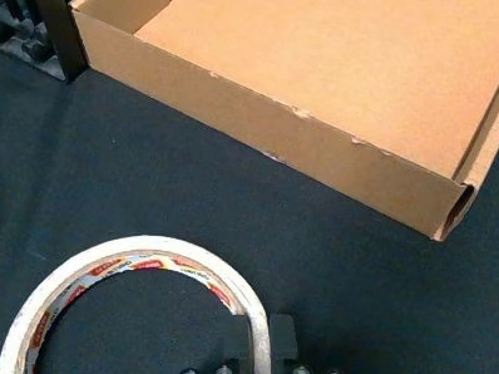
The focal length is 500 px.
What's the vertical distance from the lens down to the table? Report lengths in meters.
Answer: around 0.183 m
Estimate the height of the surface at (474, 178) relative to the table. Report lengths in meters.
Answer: around 0.041 m
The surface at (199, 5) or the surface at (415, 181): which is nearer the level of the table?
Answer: the surface at (199, 5)
